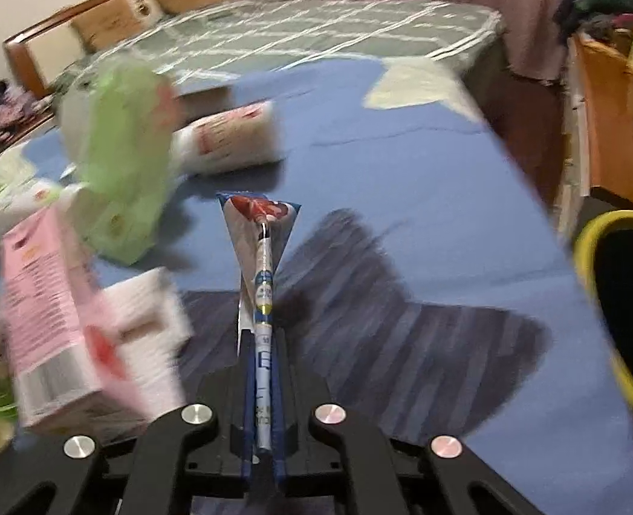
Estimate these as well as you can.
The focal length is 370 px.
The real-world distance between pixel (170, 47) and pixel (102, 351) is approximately 2.08 meters.
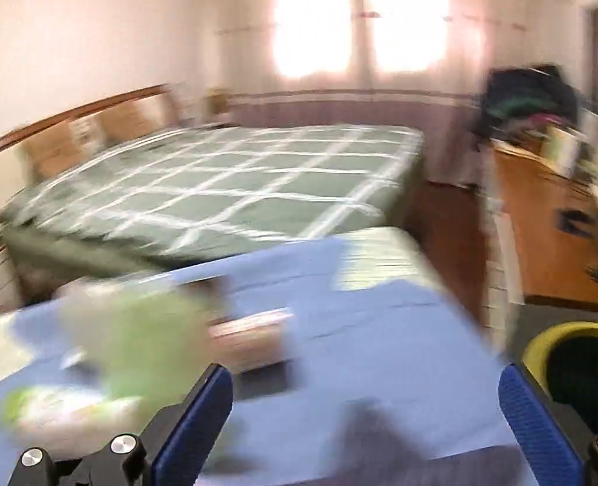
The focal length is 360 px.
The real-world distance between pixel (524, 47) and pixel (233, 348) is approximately 3.21 meters.
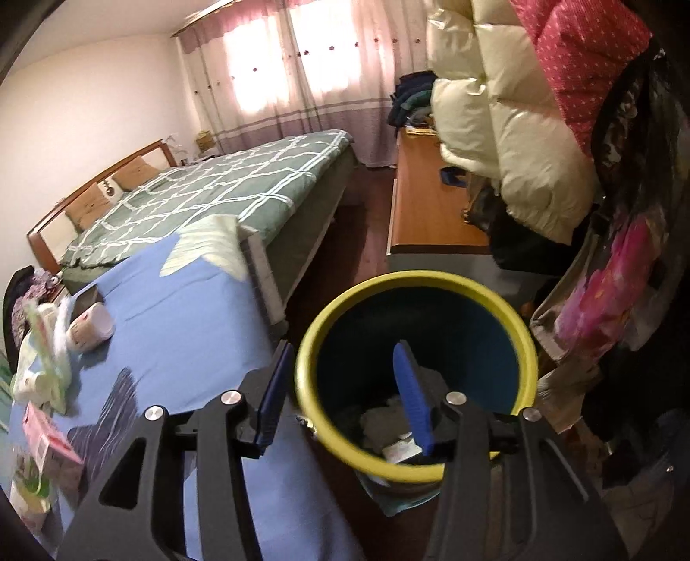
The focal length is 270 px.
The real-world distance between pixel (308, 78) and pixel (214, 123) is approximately 1.38 meters.
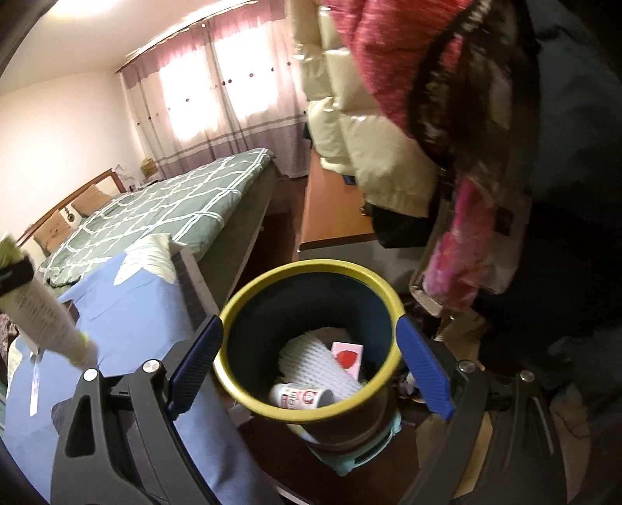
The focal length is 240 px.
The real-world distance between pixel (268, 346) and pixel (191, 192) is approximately 1.37 meters.
